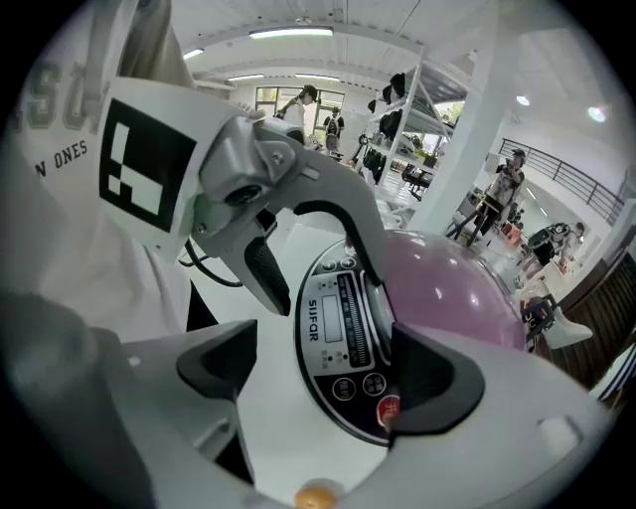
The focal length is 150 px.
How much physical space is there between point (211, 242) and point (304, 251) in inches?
14.09

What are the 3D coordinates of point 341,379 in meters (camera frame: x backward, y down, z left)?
(-0.084, 0.089, -0.013)

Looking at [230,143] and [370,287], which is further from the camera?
[370,287]

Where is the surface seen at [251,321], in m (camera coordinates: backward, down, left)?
(-0.069, 0.037, 0.037)

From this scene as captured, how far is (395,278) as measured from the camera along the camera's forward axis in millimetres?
132

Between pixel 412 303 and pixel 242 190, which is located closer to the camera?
pixel 242 190

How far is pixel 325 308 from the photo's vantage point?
0.399 feet

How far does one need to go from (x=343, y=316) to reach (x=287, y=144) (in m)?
0.128

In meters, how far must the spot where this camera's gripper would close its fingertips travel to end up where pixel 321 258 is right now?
0.073

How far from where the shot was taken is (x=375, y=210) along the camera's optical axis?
10.6cm

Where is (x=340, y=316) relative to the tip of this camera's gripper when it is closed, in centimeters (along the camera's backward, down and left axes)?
(-0.8, 0.1, -2.1)

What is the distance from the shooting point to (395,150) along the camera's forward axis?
3.340 ft

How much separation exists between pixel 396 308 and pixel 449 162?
1399mm

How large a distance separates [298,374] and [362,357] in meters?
0.217

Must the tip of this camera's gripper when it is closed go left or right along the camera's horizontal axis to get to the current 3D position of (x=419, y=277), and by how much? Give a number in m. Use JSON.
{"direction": "right", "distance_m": 0.101}

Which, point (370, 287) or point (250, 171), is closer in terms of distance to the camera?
point (250, 171)

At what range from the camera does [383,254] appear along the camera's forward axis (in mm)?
120

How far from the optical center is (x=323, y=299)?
128 mm

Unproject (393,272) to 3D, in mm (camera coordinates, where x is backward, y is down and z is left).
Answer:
(-137, 22, -68)

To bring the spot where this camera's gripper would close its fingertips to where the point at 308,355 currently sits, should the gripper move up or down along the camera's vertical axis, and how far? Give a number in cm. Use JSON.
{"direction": "down", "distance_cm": 2.5}

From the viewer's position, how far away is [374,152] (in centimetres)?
145.8

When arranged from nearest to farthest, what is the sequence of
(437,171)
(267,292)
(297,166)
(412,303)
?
(297,166) → (412,303) → (267,292) → (437,171)

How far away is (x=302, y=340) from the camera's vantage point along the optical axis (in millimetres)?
106

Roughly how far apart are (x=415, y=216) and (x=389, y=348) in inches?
60.46

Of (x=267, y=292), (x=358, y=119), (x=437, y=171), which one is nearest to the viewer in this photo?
(x=267, y=292)

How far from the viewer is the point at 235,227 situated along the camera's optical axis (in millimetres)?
105

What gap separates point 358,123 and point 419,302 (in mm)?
6146
